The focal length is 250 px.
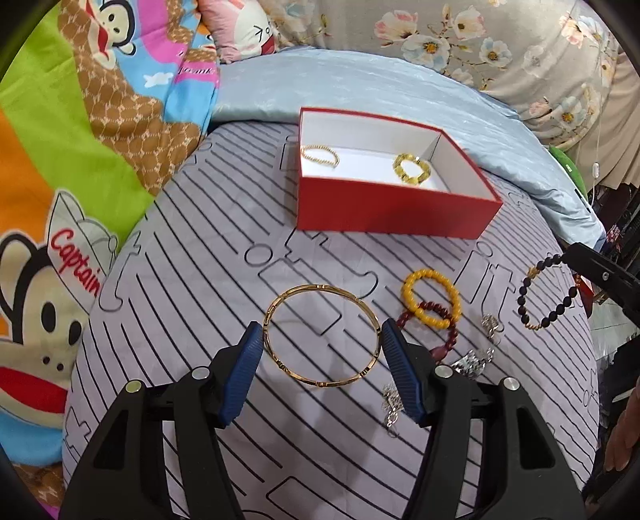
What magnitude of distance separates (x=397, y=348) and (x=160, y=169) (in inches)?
15.90

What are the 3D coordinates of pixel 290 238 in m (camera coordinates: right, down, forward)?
(-0.029, -0.021, 0.236)

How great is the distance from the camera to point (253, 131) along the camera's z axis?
14.05 inches

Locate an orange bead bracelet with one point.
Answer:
(430,298)

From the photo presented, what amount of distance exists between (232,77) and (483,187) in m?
0.598

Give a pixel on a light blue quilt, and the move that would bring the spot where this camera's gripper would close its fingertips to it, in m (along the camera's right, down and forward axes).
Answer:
[400,84], offset (0.246, -0.572, 0.454)

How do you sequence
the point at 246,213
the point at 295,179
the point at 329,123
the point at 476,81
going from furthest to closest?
the point at 476,81
the point at 329,123
the point at 295,179
the point at 246,213

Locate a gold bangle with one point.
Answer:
(320,336)

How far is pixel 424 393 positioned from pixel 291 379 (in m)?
0.119

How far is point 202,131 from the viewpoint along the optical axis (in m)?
0.348

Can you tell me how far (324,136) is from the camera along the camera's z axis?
1.087 feet

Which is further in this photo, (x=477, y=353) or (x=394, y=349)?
(x=477, y=353)

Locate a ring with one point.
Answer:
(476,356)

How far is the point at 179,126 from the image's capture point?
0.320 metres

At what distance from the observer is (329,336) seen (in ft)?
0.606

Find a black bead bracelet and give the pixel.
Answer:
[540, 296]

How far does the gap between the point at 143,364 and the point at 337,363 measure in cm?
15.7

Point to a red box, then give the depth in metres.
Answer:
[384, 214], 0.228 metres

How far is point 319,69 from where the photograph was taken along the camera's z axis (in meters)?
0.558

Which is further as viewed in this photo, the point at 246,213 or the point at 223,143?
the point at 223,143

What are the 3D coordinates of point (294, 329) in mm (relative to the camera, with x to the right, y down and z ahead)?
(-20, 54, 185)

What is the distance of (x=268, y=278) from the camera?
0.207 m

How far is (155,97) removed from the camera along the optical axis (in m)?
0.274
